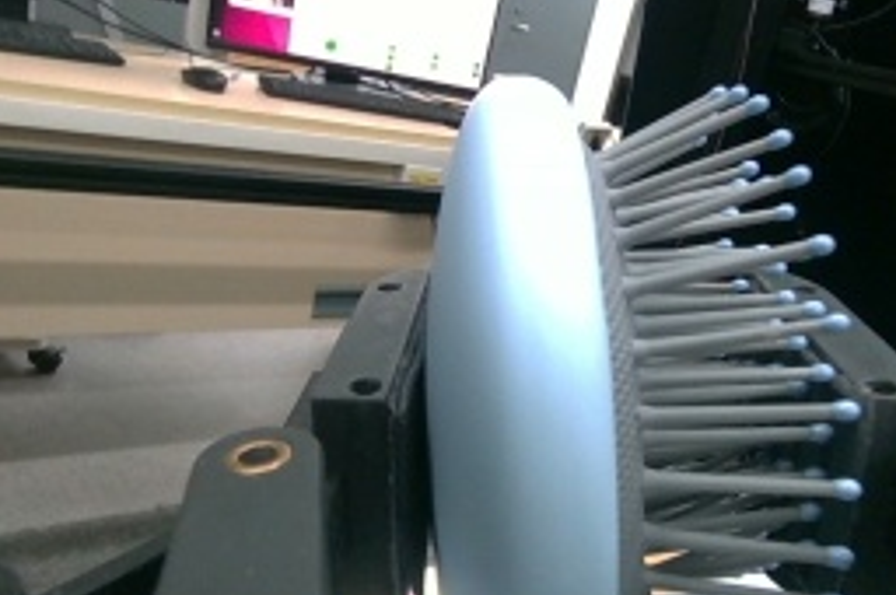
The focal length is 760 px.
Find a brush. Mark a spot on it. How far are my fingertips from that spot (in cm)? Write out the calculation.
Where the fingertips would meet: at (577, 333), depth ≈ 11.4 cm
Brush: at (617, 456), depth ≈ 7.2 cm
Forward = object depth − fingertip depth = 7.2 − 11.4 = -4.2 cm
Right of the fingertips ≈ 0.0 cm
Down from the fingertips ≈ 0.9 cm
Distance = √(forward² + right² + down²) = √((-4.2)² + 0.0² + 0.9²) = 4.3 cm
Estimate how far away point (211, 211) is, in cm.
130.0
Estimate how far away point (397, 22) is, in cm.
164.4
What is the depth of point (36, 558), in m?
1.222
